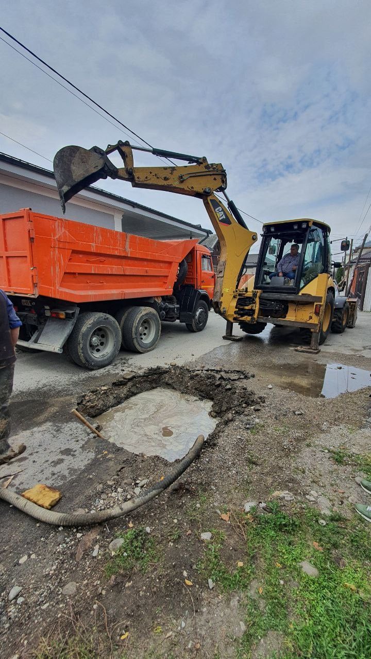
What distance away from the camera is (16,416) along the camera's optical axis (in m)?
3.47

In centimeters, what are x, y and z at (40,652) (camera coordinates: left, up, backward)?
(65, -144, -126)

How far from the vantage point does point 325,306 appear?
6.91m

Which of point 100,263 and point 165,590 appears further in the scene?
point 100,263

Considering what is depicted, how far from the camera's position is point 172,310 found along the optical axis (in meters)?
7.88

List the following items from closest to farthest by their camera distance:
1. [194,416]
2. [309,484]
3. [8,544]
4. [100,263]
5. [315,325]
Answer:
1. [8,544]
2. [309,484]
3. [194,416]
4. [100,263]
5. [315,325]

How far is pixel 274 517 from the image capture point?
1921 millimetres

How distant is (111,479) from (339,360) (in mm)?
5238

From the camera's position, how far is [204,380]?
14.7ft

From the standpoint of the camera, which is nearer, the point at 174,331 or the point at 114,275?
the point at 114,275

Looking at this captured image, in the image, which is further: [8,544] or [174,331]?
[174,331]

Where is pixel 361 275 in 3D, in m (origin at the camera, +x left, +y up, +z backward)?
(-10.38, 3.20, -16.62)

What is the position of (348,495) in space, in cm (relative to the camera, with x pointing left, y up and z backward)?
(-124, -126, -215)

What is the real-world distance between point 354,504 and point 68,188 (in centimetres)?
551

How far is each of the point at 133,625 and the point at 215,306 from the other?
6039mm

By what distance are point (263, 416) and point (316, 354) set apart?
355cm

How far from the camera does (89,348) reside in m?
5.14

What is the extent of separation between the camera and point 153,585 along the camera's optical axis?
152cm

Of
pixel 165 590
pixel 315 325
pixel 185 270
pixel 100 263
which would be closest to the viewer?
pixel 165 590

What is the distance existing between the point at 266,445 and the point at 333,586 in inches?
52.0

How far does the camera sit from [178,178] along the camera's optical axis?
5855 millimetres

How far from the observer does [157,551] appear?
1.71 m

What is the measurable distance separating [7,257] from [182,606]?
4.89m
